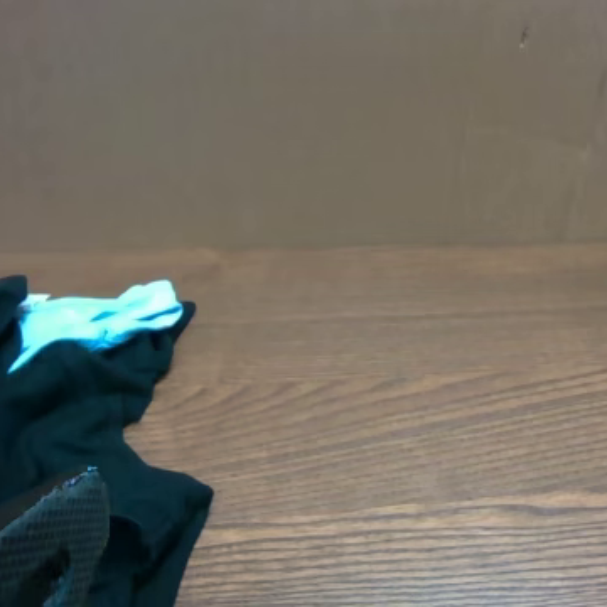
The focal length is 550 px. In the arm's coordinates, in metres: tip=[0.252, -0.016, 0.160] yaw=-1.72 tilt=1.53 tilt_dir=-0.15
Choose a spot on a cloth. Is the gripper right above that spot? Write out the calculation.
Cloth: at (91, 321)
Going straight down, the gripper lands: below the picture
Gap right in the picture ≈ -0.197 m
Gap up in the picture ≈ 0.274 m
Picture right, in the arm's axes = (cos(yaw), sin(yaw)) = (cos(-1.72), sin(-1.72)) = (-0.149, -0.989)
Picture up, in the arm's axes = (-sin(yaw), cos(yaw)) = (0.989, -0.149)
Move = gap right × picture right + gap up × picture up = -0.197 × (-0.149, -0.989) + 0.274 × (0.989, -0.149) = (0.300, 0.154) m
Target = tip + move = (0.252, -0.016) + (0.300, 0.154) = (0.552, 0.138) m
Distance to move = √(0.300² + 0.154²) = 0.337 m
Lined up (within 0.02 m)? 0.337 ≥ 0.02, so no
